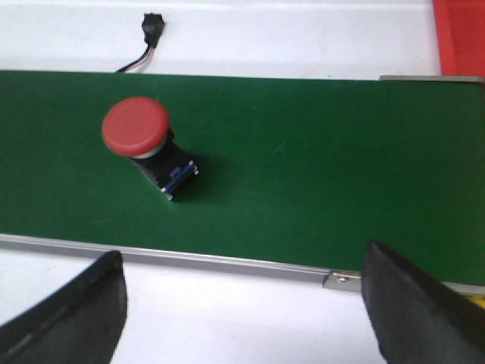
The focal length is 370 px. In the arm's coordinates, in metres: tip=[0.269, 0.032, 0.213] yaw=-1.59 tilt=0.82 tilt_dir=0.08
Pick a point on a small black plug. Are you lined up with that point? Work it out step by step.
Small black plug: at (154, 24)
Going straight down, the gripper lands at: (276, 325)
Gap right in the picture ≈ -0.119 m
Gap up in the picture ≈ 0.312 m
Picture right, in the arm's axes = (cos(yaw), sin(yaw)) = (cos(-1.59), sin(-1.59)) = (-0.019, -1.000)
Picture up, in the arm's axes = (-sin(yaw), cos(yaw)) = (1.000, -0.019)
Move = gap right × picture right + gap up × picture up = -0.119 × (-0.019, -1.000) + 0.312 × (1.000, -0.019) = (0.314, 0.113) m
Goal = tip + move = (0.269, 0.032) + (0.314, 0.113) = (0.583, 0.145) m
Length of the move = √(0.314² + 0.113²) = 0.334 m
Lined up (within 0.02 m)? 0.334 ≥ 0.02, so no
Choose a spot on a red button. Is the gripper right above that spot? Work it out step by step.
Red button: at (135, 124)
Going straight down, the gripper lands at: (276, 325)
Gap right in the picture ≈ -0.064 m
Gap up in the picture ≈ 0.089 m
Picture right, in the arm's axes = (cos(yaw), sin(yaw)) = (cos(-1.59), sin(-1.59)) = (-0.019, -1.000)
Picture up, in the arm's axes = (-sin(yaw), cos(yaw)) = (1.000, -0.019)
Move = gap right × picture right + gap up × picture up = -0.064 × (-0.019, -1.000) + 0.089 × (1.000, -0.019) = (0.090, 0.062) m
Goal = tip + move = (0.269, 0.032) + (0.090, 0.062) = (0.359, 0.094) m
Length of the move = √(0.090² + 0.062²) = 0.109 m
Lined up (within 0.02 m)? 0.109 ≥ 0.02, so no
